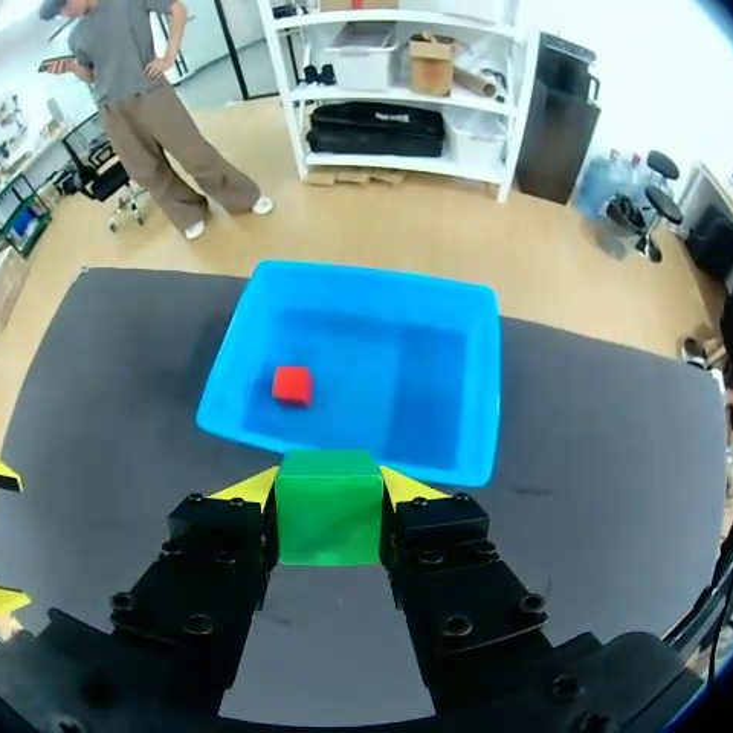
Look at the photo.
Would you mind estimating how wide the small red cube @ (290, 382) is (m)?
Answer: Roughly 0.035 metres
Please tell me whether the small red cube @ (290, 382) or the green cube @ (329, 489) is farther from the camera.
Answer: The small red cube
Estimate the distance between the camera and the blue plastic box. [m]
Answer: Roughly 0.319 metres
